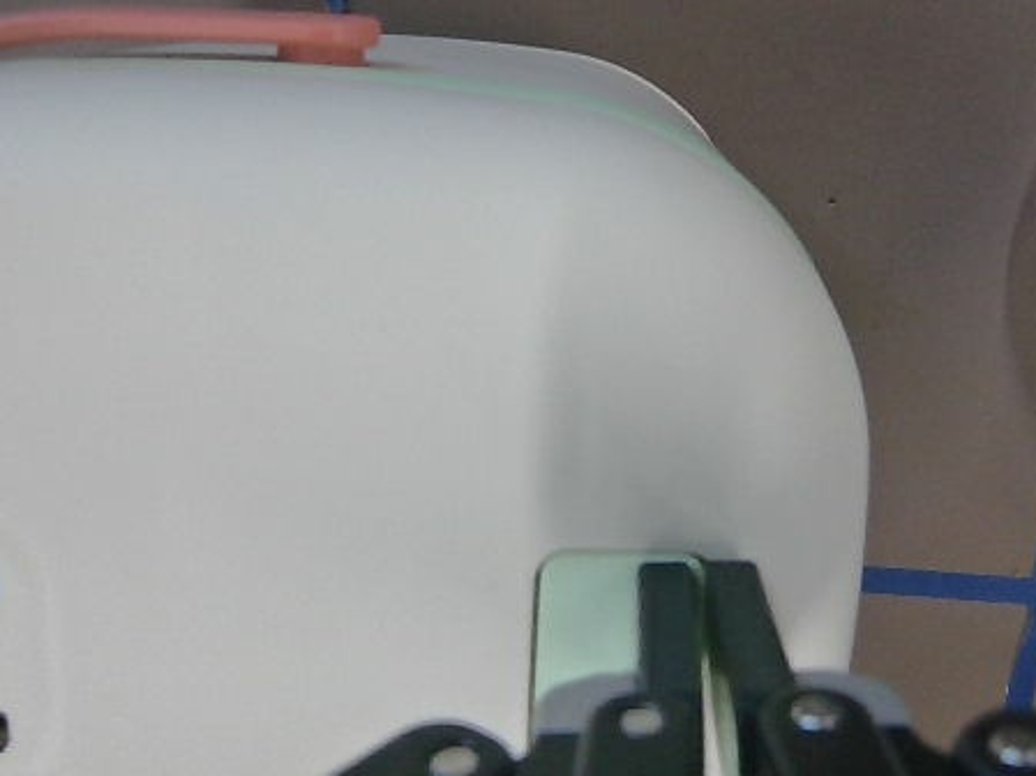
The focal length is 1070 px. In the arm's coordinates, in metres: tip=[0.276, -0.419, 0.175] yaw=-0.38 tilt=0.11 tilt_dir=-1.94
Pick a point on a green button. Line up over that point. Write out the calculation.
Green button: at (589, 620)
Spot straight below the gripper: (653, 312)
Error right in the picture ≈ -0.016 m
Error up in the picture ≈ 0.003 m
Picture right, in the arm's axes = (cos(yaw), sin(yaw)) = (cos(-0.38), sin(-0.38)) = (0.929, -0.371)
Picture up, in the arm's axes = (-sin(yaw), cos(yaw)) = (0.371, 0.929)
Move = error right * picture right + error up * picture up = -0.016 * (0.929, -0.371) + 0.003 * (0.371, 0.929) = (-0.014, 0.009) m
New position = tip + move = (0.276, -0.419) + (-0.014, 0.009) = (0.262, -0.410) m
Distance to move = sqrt((-0.014)^2 + 0.009^2) = 0.017 m
Lined up before moving (within 0.02 m)? 0.017 < 0.02, so yes
